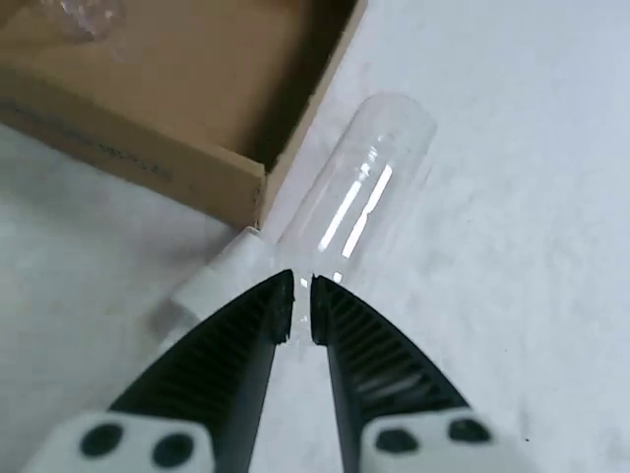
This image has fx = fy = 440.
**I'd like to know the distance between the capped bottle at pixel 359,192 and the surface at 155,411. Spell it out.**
fifteen centimetres

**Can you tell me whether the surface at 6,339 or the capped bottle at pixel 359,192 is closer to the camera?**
the surface at 6,339

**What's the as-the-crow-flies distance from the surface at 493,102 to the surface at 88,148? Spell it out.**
twenty centimetres

